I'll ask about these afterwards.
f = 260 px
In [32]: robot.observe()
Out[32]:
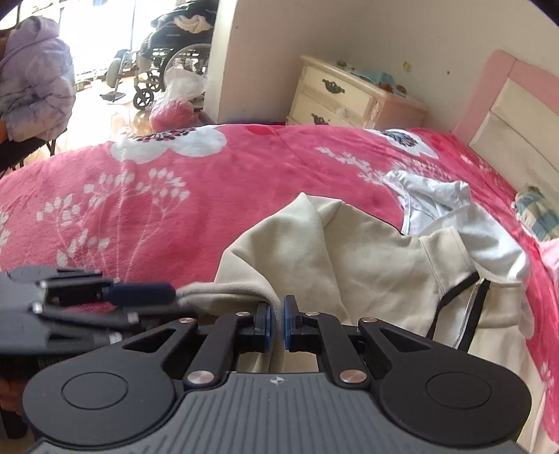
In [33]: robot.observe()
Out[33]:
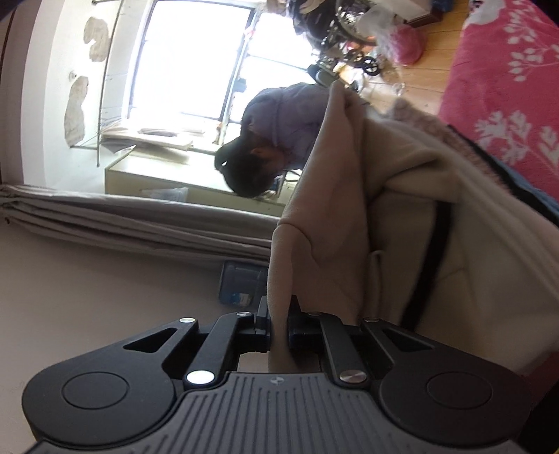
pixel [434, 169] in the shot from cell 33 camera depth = 156 mm
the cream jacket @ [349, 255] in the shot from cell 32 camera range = 275 mm
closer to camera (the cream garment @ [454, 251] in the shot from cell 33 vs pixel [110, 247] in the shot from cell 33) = The cream garment @ [454, 251] in the shot from cell 33
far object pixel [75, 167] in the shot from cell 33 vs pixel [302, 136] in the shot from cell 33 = Pixel [75, 167] in the shot from cell 33
